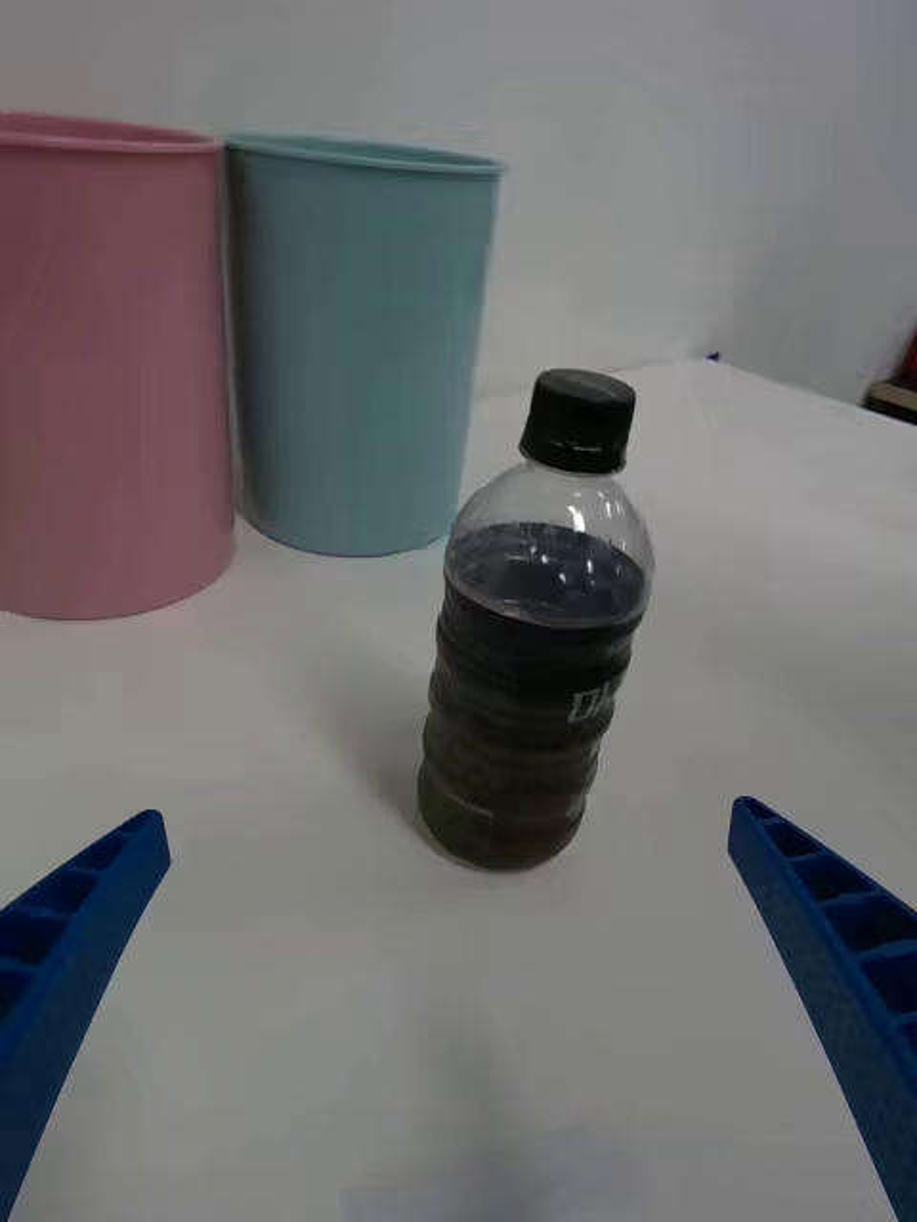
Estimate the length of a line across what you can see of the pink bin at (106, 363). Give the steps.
Real size ≈ 26.3 cm
Edges: (117, 125), (117, 615)
Apparent size = 615 − 125 = 490 px
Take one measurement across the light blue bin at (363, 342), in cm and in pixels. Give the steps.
Real size ≈ 26.6 cm
Edges: (322, 555), (365, 143)
Apparent size = √((365 − 322)² + (555 − 143)²) = 414 px
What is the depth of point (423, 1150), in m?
0.209
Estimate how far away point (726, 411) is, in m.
0.802
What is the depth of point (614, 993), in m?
0.252
